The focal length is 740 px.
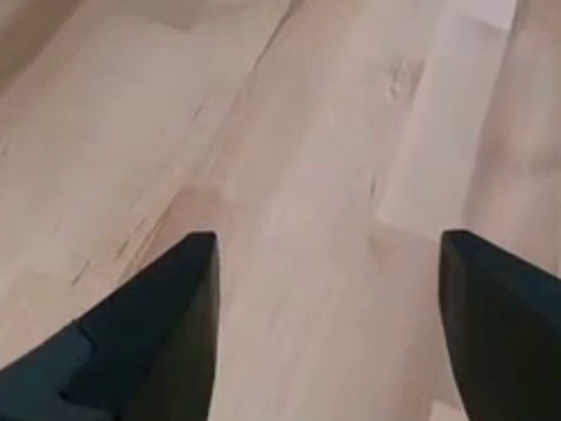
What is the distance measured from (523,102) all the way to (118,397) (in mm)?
412

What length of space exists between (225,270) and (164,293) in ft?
0.82

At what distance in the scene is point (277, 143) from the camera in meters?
0.39

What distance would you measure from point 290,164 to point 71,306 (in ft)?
0.43

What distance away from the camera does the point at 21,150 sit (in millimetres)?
358

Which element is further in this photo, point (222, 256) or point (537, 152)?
point (537, 152)

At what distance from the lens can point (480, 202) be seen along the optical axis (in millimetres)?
382

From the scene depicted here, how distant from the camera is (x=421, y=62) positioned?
17.42 inches

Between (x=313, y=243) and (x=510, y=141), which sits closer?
(x=313, y=243)

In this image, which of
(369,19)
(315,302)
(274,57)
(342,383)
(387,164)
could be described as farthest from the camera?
(369,19)

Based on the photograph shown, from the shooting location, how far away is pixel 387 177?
1.254ft

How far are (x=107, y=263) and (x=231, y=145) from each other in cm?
9.3

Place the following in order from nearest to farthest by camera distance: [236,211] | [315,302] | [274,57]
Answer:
[315,302], [236,211], [274,57]

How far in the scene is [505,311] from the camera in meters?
0.08

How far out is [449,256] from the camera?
0.340ft

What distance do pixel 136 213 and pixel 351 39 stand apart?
7.25 inches

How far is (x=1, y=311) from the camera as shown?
12.07 inches

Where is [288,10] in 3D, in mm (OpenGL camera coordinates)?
(5, 127, -454)

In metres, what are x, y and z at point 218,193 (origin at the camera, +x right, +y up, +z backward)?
(-0.031, 0.009, -0.360)

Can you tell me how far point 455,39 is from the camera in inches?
18.17

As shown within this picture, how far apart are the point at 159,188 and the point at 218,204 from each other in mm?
30

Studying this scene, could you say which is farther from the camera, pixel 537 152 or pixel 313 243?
pixel 537 152

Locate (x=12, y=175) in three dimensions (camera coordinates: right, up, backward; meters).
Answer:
(-0.128, 0.017, -0.348)
